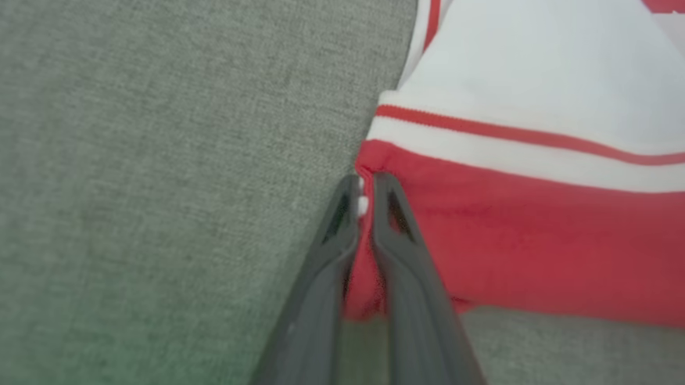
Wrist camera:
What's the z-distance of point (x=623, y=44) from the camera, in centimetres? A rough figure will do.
15 cm
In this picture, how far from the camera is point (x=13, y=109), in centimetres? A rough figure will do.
9 cm
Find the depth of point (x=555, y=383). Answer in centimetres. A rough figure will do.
10 cm
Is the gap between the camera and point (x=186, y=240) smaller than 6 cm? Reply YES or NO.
NO
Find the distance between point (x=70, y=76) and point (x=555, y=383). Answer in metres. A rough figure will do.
0.16 m
